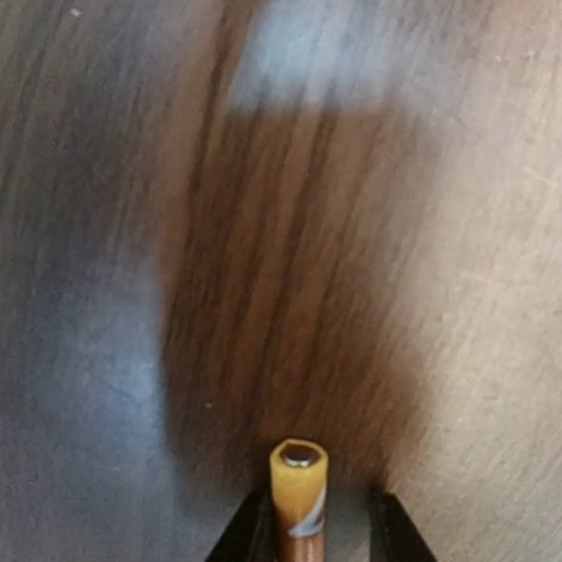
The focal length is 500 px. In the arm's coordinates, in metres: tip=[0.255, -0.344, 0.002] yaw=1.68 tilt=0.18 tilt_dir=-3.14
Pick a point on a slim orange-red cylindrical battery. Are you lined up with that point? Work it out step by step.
Slim orange-red cylindrical battery: at (296, 462)
Where the gripper would land: (322, 514)
Error right in the picture ≈ -0.005 m
Error up in the picture ≈ 0.017 m
Picture right, in the arm's axes = (cos(yaw), sin(yaw)) = (cos(1.68), sin(1.68)) = (-0.109, 0.994)
Picture up, in the arm's axes = (-sin(yaw), cos(yaw)) = (-0.994, -0.109)
Move = error right × picture right + error up × picture up = -0.005 × (-0.109, 0.994) + 0.017 × (-0.994, -0.109) = (-0.016, -0.007) m
Target = tip + move = (0.255, -0.344) + (-0.016, -0.007) = (0.239, -0.351) m
Distance to move = √((-0.016)² + (-0.007)²) = 0.017 m
Lined up (within 0.02 m)? 0.017 < 0.02, so yes
